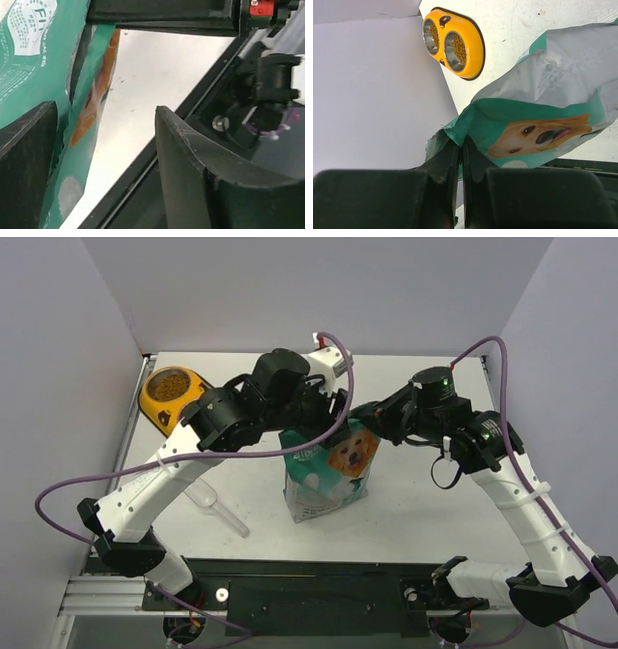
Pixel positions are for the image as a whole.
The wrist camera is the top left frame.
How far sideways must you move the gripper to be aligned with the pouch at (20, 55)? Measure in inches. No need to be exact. left 3 inches
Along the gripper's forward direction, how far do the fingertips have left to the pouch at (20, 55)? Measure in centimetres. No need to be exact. about 9 centimetres
